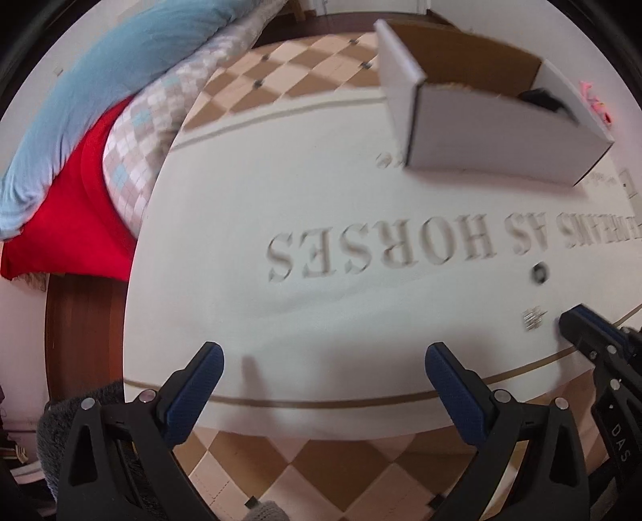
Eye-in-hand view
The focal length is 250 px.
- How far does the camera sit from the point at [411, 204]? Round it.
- The camera is 6 inches from the point at [411, 204].
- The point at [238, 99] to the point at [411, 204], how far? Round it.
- Just about 9 inches.
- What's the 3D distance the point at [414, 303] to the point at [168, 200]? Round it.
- My estimate is 8 inches.
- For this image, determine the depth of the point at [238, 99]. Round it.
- I'd say 8 inches.
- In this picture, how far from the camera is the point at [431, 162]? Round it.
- It's roughly 6 inches from the lens.
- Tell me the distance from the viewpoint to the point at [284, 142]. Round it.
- Looks like 7 inches.
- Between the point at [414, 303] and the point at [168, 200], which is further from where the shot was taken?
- I think the point at [168, 200].
